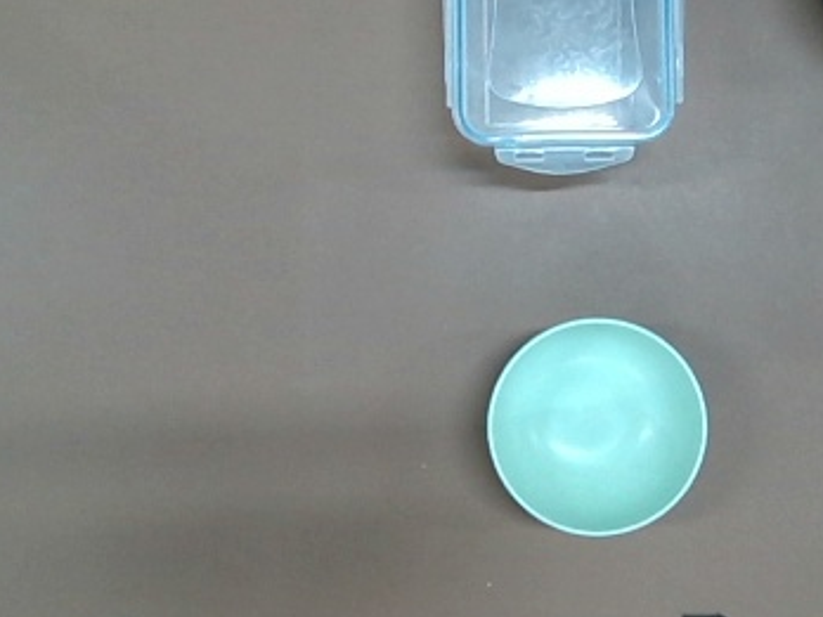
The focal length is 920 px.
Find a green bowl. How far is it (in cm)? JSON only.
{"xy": [599, 429], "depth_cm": 59.7}
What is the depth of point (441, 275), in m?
0.610
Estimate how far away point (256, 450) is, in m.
0.614
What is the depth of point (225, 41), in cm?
61.1
